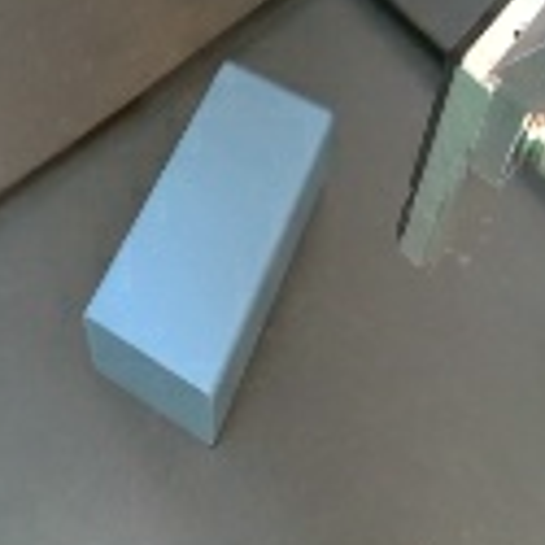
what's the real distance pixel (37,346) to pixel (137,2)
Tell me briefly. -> Estimated: 118 millimetres.
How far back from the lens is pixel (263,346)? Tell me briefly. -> About 257 millimetres from the camera.
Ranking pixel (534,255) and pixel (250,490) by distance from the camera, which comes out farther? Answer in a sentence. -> That's pixel (534,255).
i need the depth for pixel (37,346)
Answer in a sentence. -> I'd estimate 251 millimetres.
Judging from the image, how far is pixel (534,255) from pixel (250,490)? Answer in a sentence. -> I'd say 135 millimetres.
